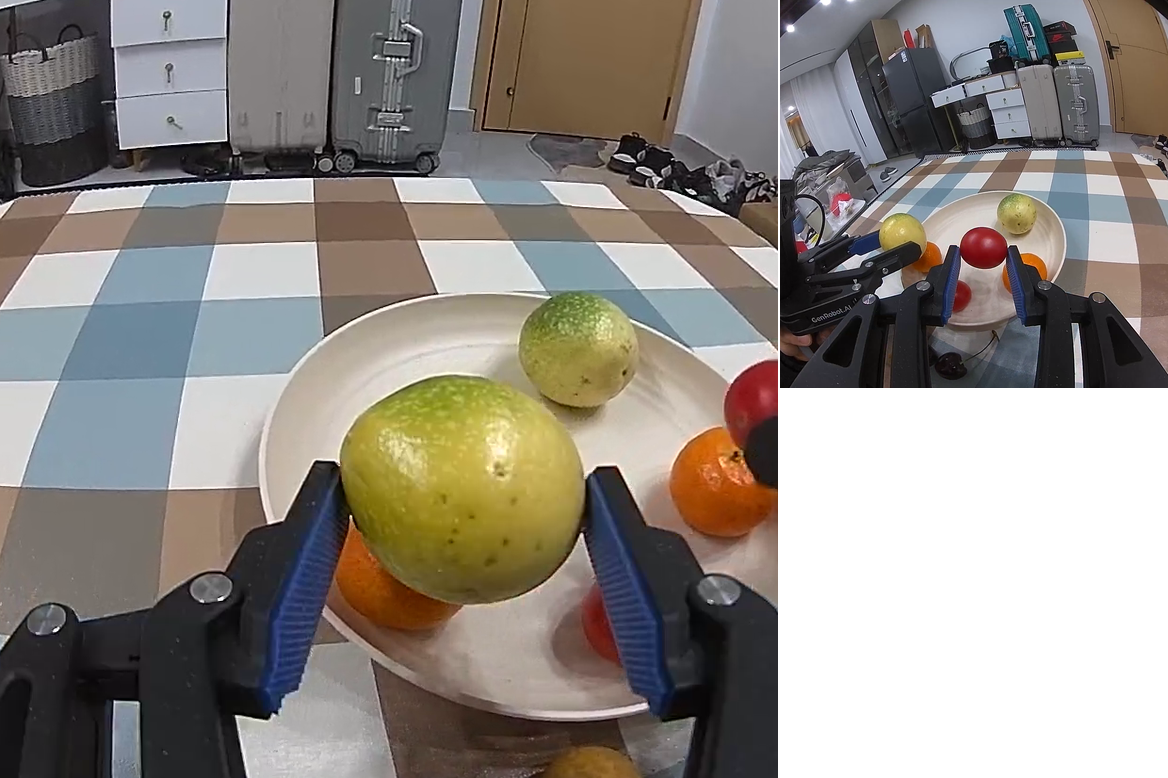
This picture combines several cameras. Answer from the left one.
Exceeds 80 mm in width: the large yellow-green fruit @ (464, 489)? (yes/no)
no
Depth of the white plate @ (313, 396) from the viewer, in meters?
0.259 m
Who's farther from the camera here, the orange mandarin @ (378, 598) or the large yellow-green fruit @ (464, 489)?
the orange mandarin
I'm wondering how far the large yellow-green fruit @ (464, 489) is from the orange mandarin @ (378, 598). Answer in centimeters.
10.0 cm
